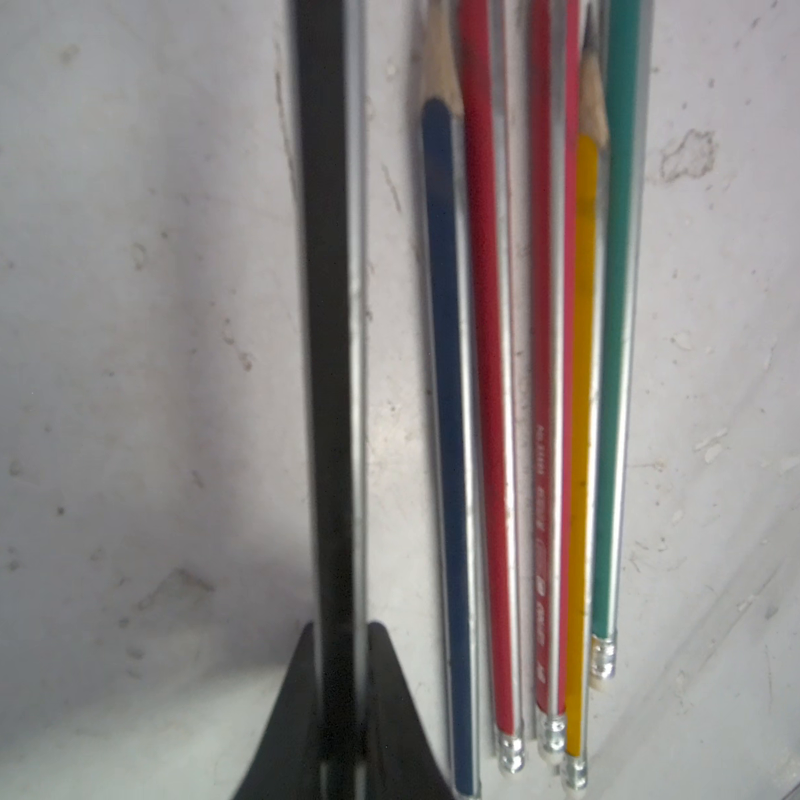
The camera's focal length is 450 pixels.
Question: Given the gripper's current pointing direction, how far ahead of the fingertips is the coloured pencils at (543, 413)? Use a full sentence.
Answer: The approach-axis offset between the TCP and the coloured pencils at (543, 413) is 0.021 m.

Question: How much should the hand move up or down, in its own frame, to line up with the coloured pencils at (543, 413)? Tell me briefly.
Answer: You'd move 0.042 m up.

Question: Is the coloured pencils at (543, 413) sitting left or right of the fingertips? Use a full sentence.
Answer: In this image, the coloured pencils at (543, 413) sits on the gripper's right.

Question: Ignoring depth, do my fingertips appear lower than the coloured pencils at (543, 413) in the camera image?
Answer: Yes.

